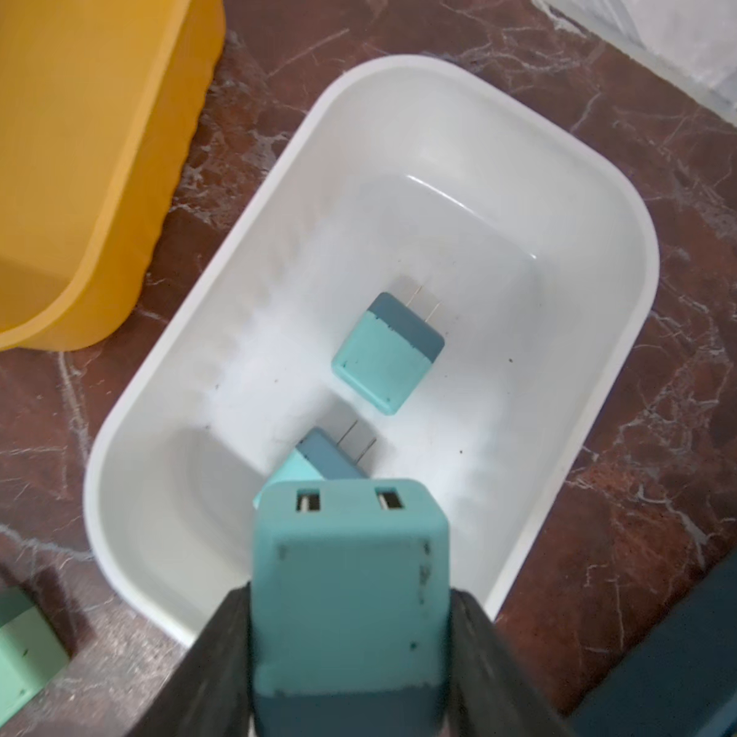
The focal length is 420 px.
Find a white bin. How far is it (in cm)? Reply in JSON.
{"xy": [600, 191], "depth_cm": 18.5}
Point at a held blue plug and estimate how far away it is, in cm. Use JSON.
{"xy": [344, 561], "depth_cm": 8.1}
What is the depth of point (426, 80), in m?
0.186
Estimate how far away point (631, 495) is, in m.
0.229
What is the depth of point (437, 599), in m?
0.083
